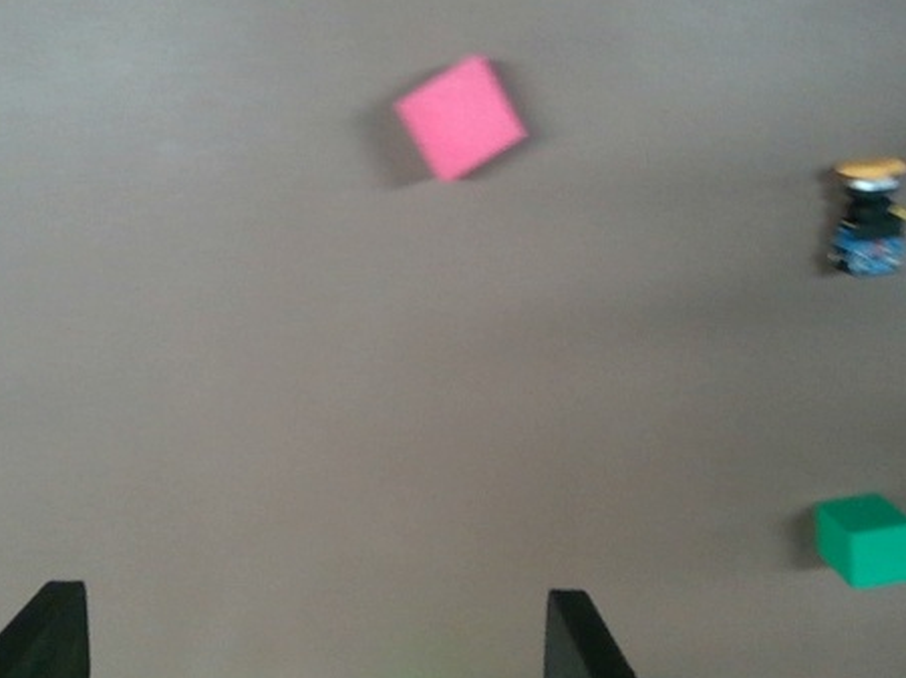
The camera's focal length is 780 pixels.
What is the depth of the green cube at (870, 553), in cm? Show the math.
Physical size ≈ 7.1 cm
Edge pixels: (862, 495), (875, 586)
Size in pixels = √((875 − 862)² + (586 − 495)²) = 92 px
Depth = focal length × physical size / size in pixels = 780 × 7.1 / 92 = 60.2 cm
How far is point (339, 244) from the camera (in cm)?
57.9
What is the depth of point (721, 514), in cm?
63.4
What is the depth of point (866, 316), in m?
0.59
